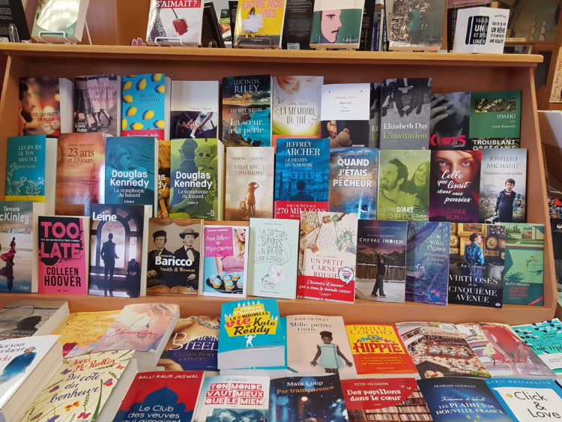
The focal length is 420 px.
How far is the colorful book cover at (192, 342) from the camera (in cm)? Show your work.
Edges: (157, 363), (217, 362)
Physical size ≈ 14.0 cm
Size in pixels = √((217 - 157)² + (363 - 362)²) = 60 px
Depth = focal length · physical size / size in pixels = 420 · 14.0 / 60 = 98.0 cm
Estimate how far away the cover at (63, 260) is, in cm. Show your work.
Edges: (63, 216), (62, 294)
Physical size ≈ 21.1 cm
Size in pixels = √((63 - 62)² + (294 - 216)²) = 78 px
Depth = focal length · physical size / size in pixels = 420 · 21.1 / 78 = 113.6 cm
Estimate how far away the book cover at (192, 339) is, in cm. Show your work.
Edges: (157, 363), (217, 362)
Physical size ≈ 14.0 cm
Size in pixels = √((217 - 157)² + (363 - 362)²) = 60 px
Depth = focal length · physical size / size in pixels = 420 · 14.0 / 60 = 98.0 cm
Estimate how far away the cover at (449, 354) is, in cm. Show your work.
Edges: (396, 324), (490, 376)
Physical size ≈ 26.1 cm
Size in pixels = √((490 - 396)² + (376 - 324)²) = 107 px
Depth = focal length · physical size / size in pixels = 420 · 26.1 / 107 = 102.4 cm
